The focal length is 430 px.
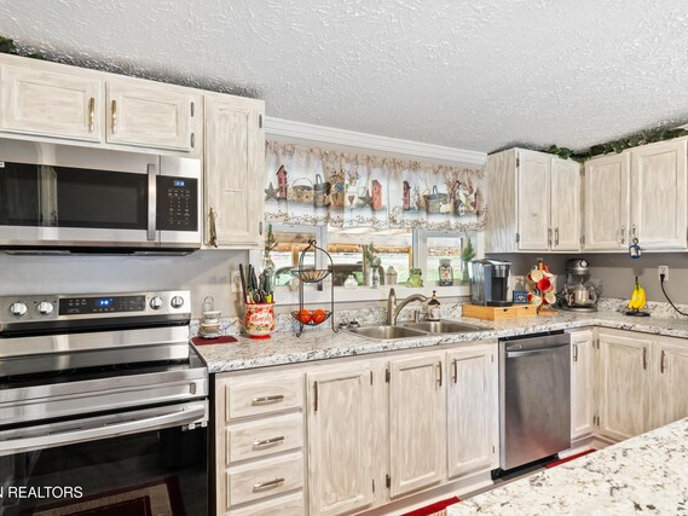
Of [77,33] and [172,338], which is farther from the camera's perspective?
[172,338]

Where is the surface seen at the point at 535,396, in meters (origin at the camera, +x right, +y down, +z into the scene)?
(1.21, 0.88, 2.68)

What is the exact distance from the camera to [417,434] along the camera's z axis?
2.32 metres

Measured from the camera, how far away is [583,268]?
3.56 metres

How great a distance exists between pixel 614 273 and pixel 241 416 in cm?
326

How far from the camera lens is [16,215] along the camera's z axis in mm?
1726

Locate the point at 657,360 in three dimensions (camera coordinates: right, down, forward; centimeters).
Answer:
(196, 64, 262)

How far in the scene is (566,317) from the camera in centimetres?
308

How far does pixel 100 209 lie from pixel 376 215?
167cm

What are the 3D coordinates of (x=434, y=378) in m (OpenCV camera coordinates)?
(0.50, 0.67, 2.37)

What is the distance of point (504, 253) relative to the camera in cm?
342

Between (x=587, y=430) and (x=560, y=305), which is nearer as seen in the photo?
(x=587, y=430)

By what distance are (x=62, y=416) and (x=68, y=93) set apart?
51.8 inches

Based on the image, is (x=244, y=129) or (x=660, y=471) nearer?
(x=660, y=471)

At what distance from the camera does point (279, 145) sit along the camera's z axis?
2683 millimetres

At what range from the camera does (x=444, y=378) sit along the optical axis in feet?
7.87

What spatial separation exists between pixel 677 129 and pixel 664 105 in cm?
43

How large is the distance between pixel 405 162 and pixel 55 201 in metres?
2.11

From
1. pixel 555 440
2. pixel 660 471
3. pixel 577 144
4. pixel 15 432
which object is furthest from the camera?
pixel 577 144

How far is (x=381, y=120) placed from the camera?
2714 mm

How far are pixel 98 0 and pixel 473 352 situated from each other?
2.38 m

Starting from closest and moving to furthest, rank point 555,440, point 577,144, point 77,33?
point 77,33 → point 555,440 → point 577,144

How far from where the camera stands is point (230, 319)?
2.51 m
